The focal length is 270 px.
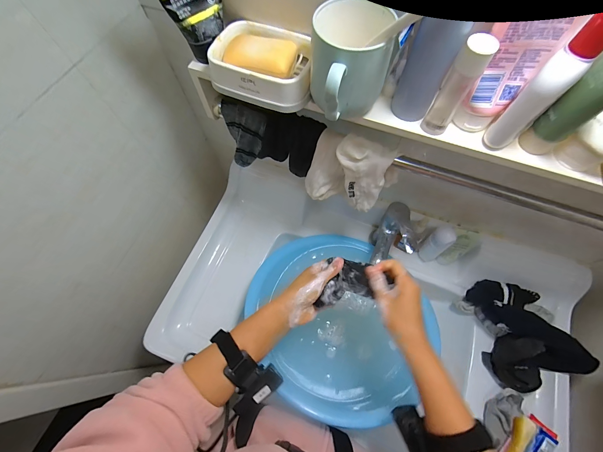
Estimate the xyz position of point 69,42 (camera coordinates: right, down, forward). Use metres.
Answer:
(-0.296, -0.234, 0.342)

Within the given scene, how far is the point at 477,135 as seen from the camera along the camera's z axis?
0.306m

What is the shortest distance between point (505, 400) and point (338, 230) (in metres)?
0.453

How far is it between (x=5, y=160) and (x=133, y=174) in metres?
0.187

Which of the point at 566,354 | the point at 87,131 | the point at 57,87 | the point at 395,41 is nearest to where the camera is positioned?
the point at 395,41

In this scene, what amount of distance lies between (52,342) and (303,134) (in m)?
0.571

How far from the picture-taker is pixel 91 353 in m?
0.577

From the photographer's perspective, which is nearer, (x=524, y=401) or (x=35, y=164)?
(x=35, y=164)

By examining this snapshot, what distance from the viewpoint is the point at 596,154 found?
0.850 feet

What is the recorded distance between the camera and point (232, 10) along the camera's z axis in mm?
373

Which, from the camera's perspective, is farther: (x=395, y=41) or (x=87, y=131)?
(x=87, y=131)

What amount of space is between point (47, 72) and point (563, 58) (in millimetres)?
541

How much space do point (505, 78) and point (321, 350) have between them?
520mm

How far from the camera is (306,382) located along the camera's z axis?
531mm

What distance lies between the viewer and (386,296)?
37.1 cm

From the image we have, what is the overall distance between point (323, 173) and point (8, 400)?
2.087 ft

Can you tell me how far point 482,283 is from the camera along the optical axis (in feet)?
1.887

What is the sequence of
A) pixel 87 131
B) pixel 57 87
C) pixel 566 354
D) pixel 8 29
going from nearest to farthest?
pixel 8 29
pixel 57 87
pixel 87 131
pixel 566 354

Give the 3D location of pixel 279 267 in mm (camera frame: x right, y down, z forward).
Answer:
(-48, 93, 596)

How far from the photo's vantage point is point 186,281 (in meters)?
0.609

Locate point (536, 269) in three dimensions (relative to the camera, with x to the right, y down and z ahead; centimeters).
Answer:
(49.6, 9.2, 56.9)

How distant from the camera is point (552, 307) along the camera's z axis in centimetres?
55.9

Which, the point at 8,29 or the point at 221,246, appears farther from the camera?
the point at 221,246
